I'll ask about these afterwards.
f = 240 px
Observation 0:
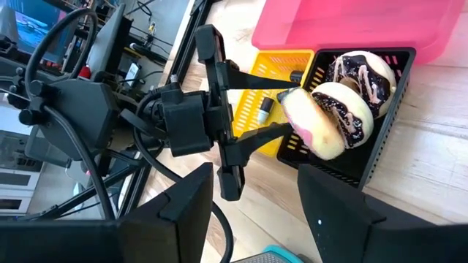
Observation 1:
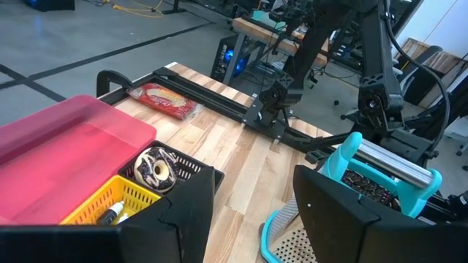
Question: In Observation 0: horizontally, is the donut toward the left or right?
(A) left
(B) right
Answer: B

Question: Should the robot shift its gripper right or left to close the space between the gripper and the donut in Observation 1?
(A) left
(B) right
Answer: A

